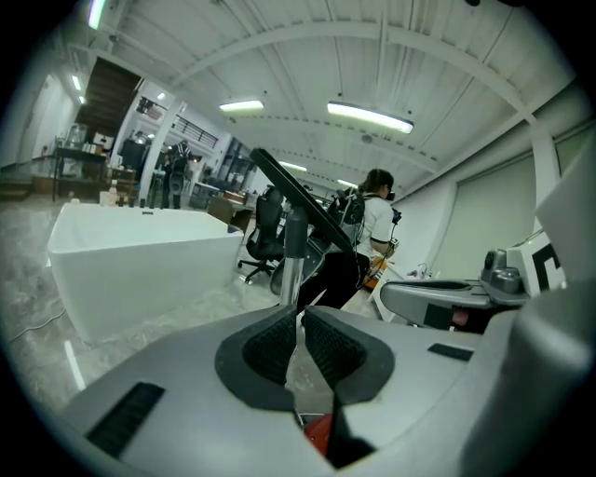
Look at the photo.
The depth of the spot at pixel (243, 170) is 454 centimetres.
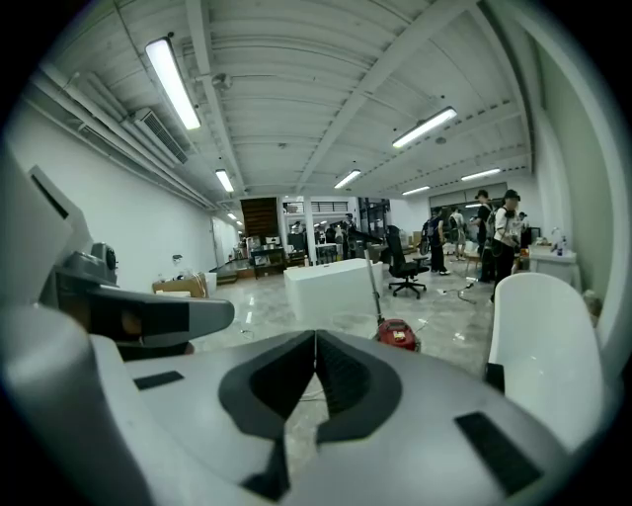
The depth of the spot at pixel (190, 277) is 207 centimetres.
